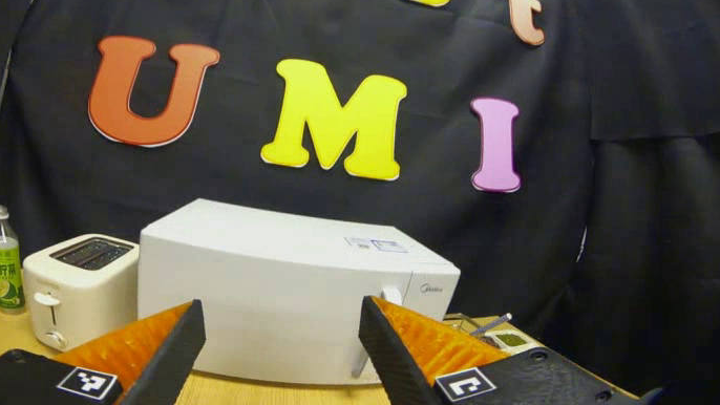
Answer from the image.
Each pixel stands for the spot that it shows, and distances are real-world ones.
**What is the direct line distance between point (555, 81) and point (488, 33)?**
approximately 33.8 cm

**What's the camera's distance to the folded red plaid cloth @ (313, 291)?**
no folded red plaid cloth in this image

**what is distance of point (45, 276) to the camera**
approximately 25.2 cm

**Determine the distance from point (318, 368) to the white microwave oven @ (293, 290).**
approximately 16.7 cm

